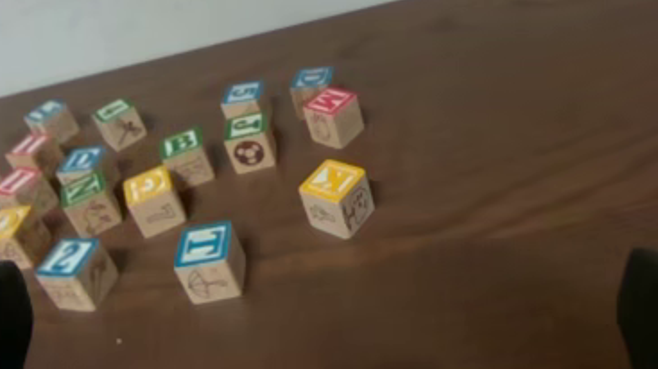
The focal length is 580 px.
In the real world, how wide is the blue-lettered cube located at column 76, row 273 (mm)?
=> 41 millimeters
